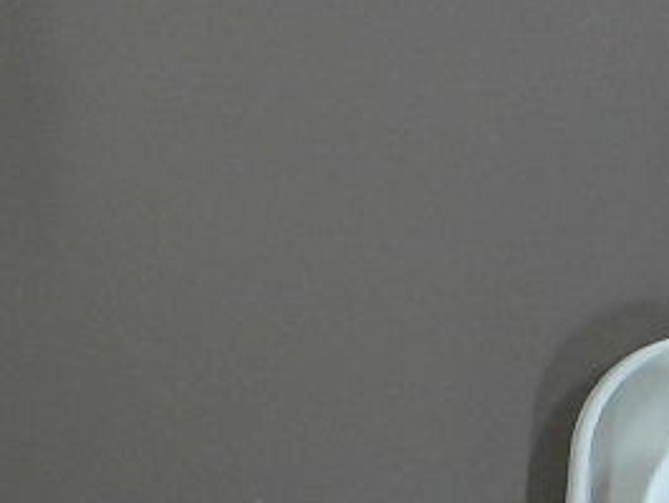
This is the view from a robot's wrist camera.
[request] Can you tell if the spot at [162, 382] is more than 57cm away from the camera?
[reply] Nope.
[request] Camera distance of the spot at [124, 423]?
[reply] 29.9cm.
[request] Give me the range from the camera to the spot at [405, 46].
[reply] 31.4cm.
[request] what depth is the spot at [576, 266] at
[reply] 32.1cm.
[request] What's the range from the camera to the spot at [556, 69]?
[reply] 32.2cm.
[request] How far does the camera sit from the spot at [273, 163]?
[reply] 30.7cm.
